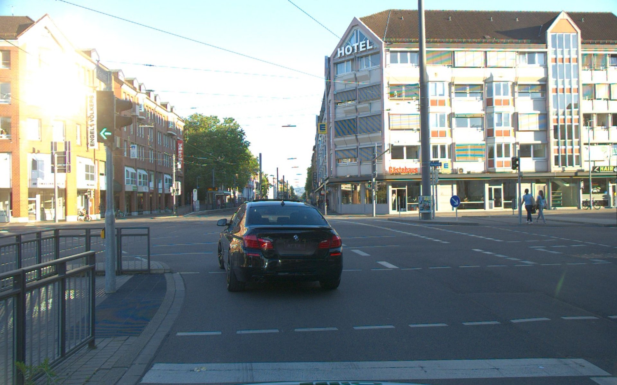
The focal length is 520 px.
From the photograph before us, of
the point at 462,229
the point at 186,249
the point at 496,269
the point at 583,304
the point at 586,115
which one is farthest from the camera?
the point at 586,115

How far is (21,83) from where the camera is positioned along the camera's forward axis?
50284 millimetres

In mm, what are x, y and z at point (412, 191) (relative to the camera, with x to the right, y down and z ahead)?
(11377, 206, 59979)

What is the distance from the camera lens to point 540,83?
5391 cm

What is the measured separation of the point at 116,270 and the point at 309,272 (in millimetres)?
4866

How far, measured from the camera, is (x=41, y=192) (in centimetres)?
5436

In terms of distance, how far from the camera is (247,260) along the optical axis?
763cm

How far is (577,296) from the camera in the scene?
8.05 meters

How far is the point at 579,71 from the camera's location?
53881 mm

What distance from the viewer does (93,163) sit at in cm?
5798

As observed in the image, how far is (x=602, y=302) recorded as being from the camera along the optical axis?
7611 mm

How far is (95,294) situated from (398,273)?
6616 mm

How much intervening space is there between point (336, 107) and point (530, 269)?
46670 millimetres

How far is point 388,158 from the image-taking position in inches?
2055

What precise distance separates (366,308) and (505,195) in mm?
57877

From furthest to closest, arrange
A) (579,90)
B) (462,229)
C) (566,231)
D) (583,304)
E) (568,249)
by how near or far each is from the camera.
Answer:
(579,90) > (462,229) > (566,231) > (568,249) > (583,304)

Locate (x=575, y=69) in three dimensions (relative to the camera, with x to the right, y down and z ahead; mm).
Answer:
(27473, -11974, 54399)

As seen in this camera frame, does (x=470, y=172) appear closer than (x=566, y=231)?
No

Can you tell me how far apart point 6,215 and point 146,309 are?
52857 millimetres

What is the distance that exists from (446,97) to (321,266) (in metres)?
48.2

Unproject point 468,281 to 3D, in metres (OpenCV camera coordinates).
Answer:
(2.83, 1.61, 9.48)

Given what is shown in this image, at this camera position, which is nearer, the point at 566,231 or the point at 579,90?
the point at 566,231

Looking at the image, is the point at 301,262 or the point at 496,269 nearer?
the point at 301,262
